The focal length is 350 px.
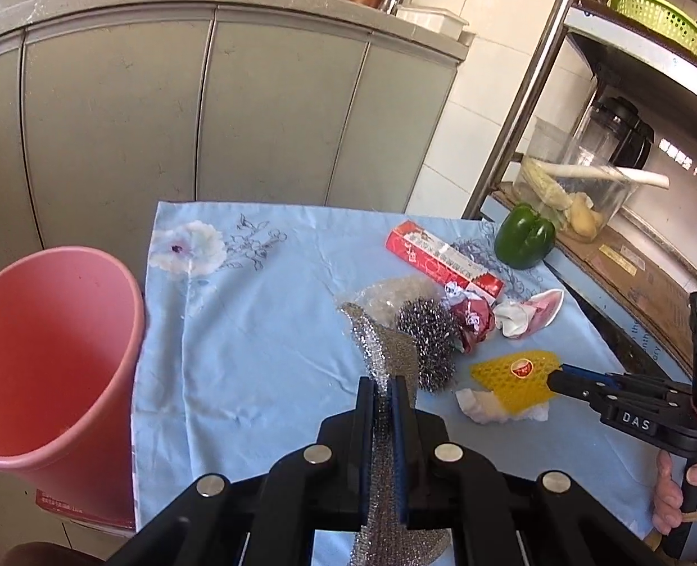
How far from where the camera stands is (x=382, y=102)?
2.929ft

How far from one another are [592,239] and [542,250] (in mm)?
230

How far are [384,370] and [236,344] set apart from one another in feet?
0.521

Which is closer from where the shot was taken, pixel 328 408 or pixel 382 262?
pixel 328 408

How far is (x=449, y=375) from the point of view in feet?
0.815

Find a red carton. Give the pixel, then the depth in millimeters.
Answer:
(442, 258), 366 millimeters

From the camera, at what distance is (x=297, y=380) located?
0.792 ft

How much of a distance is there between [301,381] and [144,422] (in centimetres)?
11.6

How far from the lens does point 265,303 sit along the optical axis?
292mm

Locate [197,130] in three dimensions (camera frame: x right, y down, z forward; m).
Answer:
(-0.333, -0.332, 0.652)

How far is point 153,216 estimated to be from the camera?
0.713 m

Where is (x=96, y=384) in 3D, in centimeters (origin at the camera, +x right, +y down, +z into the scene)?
(-32.2, 12.0, 34.0)

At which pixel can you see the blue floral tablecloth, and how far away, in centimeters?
[251, 345], 25.5 centimeters

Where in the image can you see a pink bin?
(43, 369)

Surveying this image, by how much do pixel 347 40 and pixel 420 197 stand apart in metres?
0.662

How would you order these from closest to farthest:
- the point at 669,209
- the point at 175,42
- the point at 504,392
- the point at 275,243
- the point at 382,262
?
the point at 504,392 < the point at 275,243 < the point at 382,262 < the point at 175,42 < the point at 669,209

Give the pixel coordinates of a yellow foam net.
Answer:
(510, 380)

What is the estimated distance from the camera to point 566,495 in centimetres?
5.5

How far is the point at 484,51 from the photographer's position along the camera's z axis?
853 mm

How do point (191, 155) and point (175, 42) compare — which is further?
point (191, 155)

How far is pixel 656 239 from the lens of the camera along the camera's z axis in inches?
23.54

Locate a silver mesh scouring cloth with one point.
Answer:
[385,549]

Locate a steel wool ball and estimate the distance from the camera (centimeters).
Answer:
(428, 334), 24.6 centimeters
